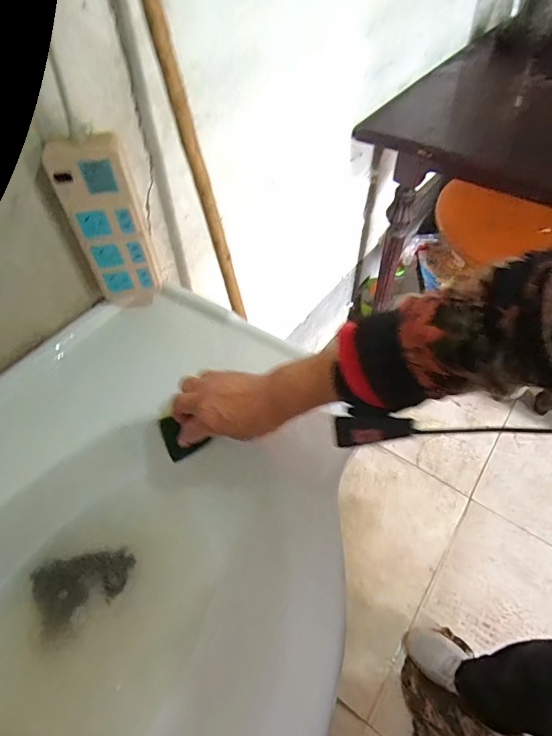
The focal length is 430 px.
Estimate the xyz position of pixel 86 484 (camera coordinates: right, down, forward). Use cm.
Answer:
(-23.3, 14.3, 52.4)

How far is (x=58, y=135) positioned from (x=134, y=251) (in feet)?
0.47

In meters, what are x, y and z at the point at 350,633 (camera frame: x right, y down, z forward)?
(0.179, 0.638, 1.025)

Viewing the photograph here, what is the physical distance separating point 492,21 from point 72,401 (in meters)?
1.63

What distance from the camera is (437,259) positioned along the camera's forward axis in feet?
6.22

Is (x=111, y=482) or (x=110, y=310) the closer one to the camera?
(x=111, y=482)

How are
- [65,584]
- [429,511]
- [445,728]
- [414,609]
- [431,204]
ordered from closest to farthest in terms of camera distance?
[65,584], [445,728], [414,609], [429,511], [431,204]

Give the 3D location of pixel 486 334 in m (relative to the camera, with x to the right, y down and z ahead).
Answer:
(0.137, -0.022, 0.278)

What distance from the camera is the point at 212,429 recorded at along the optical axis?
17.18 inches

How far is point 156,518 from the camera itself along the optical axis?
0.54m

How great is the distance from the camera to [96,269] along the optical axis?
1.851ft

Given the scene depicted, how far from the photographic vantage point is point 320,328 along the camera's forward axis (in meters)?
1.42

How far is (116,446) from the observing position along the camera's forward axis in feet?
1.76

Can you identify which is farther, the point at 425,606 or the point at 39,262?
the point at 425,606

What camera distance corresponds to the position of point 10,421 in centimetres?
49.4

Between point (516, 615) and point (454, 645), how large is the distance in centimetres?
19.9

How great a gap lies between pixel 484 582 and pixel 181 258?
1.06 meters

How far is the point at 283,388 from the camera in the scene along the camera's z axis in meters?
0.39

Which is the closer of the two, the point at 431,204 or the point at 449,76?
the point at 449,76

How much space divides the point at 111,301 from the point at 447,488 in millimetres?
1099

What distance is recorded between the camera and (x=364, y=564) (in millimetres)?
1117

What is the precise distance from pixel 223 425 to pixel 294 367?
0.10 m

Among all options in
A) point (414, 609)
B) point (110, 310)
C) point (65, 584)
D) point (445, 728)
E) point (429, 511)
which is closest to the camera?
point (65, 584)
